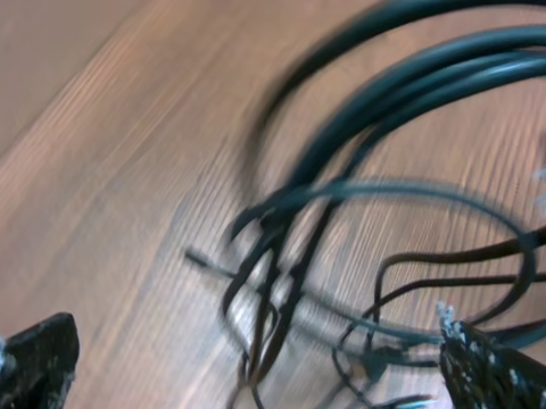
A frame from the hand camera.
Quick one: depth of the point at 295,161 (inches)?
18.0 in
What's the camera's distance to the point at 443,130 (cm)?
46.4 cm
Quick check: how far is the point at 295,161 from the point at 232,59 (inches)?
7.4 in
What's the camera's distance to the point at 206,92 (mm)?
505 mm
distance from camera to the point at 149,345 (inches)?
15.0 in
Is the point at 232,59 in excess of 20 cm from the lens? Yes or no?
Yes
